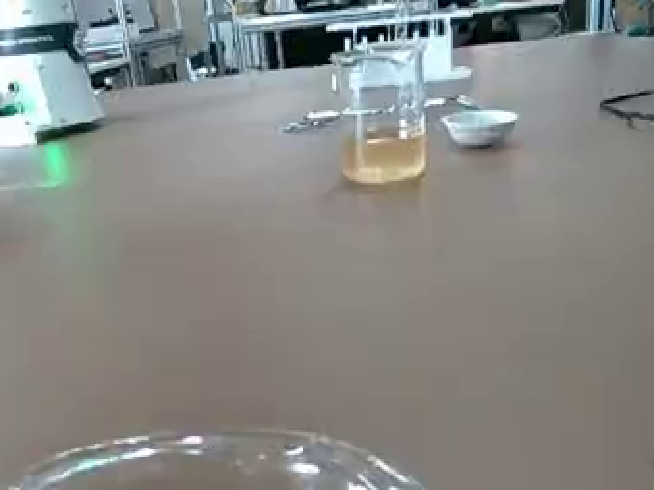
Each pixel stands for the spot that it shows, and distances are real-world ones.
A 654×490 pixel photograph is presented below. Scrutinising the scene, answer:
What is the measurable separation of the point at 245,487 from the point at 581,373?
16.3 centimetres

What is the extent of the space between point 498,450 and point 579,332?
0.101 m

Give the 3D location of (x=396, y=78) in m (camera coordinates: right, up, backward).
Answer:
(0.053, 0.128, -0.601)

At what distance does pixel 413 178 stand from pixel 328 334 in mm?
302

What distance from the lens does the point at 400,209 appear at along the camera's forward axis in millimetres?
550

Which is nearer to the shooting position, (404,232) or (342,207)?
(404,232)

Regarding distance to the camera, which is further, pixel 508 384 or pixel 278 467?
pixel 508 384

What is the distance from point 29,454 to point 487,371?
0.184 metres

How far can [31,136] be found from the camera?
3.439 feet

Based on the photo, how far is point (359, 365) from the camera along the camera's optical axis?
0.321 meters

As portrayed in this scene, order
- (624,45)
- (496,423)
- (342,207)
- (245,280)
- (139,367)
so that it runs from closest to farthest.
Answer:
(496,423) < (139,367) < (245,280) < (342,207) < (624,45)

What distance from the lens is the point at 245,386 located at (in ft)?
1.015

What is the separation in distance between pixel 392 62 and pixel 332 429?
1.279 feet

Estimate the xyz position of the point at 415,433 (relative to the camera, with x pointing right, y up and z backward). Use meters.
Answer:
(0.032, -0.068, -0.266)

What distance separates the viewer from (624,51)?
4.382ft

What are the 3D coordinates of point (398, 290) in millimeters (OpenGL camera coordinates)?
(37, -25, -398)

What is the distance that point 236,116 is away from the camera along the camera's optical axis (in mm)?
1082

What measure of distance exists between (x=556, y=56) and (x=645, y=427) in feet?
3.925

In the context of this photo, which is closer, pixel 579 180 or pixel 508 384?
pixel 508 384

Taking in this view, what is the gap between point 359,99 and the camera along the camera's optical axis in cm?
60.2

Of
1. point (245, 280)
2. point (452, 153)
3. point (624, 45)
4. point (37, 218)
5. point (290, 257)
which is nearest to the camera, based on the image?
point (245, 280)

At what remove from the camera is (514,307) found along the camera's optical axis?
1.200 feet

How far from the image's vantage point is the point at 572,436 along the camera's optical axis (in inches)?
10.08
